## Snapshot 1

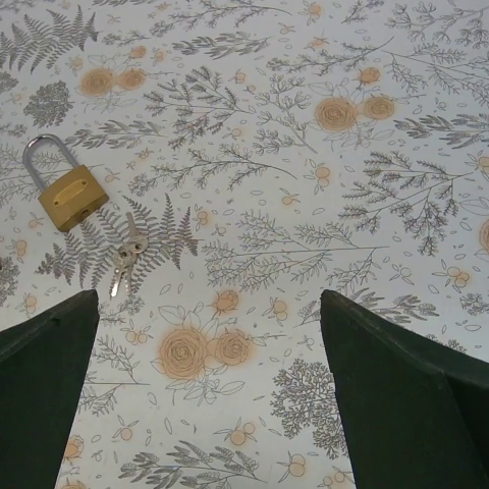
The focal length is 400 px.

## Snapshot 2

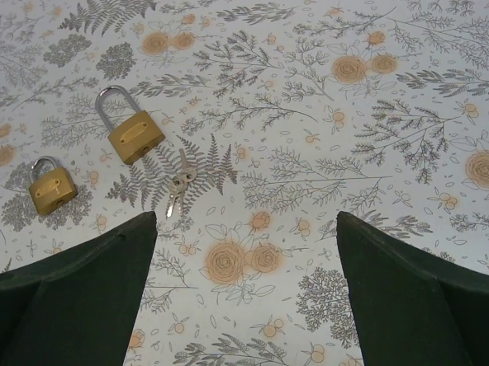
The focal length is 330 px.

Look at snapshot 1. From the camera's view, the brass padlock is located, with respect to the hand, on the left.
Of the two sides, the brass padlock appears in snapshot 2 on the left.
